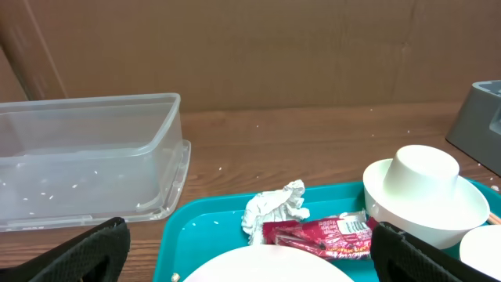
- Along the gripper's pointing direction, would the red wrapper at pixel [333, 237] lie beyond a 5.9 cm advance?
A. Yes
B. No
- A
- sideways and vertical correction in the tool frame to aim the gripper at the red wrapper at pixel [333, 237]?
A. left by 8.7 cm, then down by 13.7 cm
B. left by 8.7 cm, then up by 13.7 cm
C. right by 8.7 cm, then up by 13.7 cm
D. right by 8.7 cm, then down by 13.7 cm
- D
